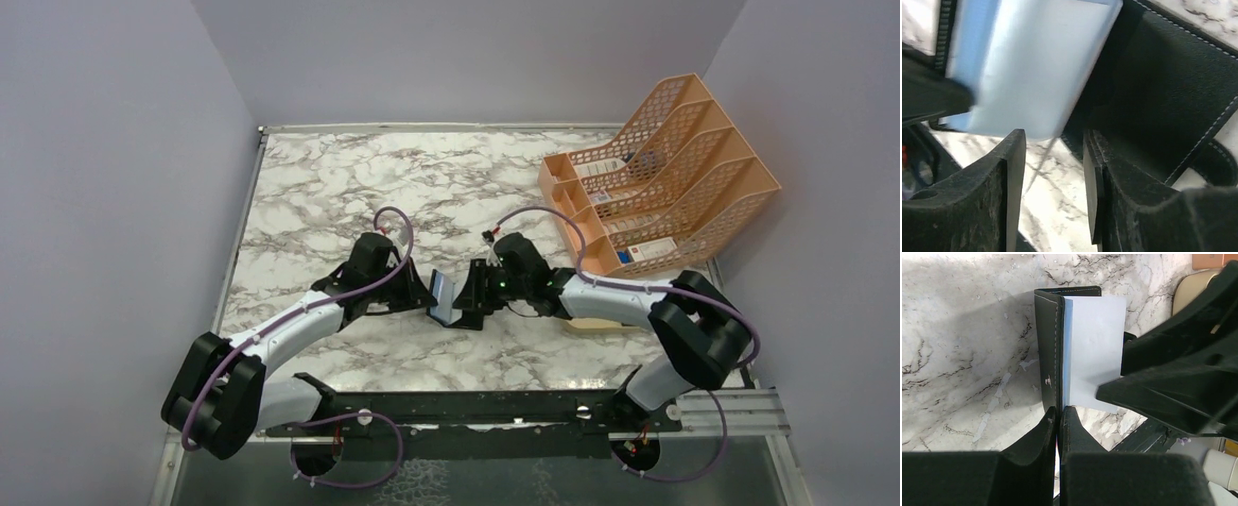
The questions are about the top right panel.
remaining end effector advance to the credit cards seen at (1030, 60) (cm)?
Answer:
2.5 cm or so.
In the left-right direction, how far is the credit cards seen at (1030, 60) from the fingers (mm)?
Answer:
About 12 mm to the left.
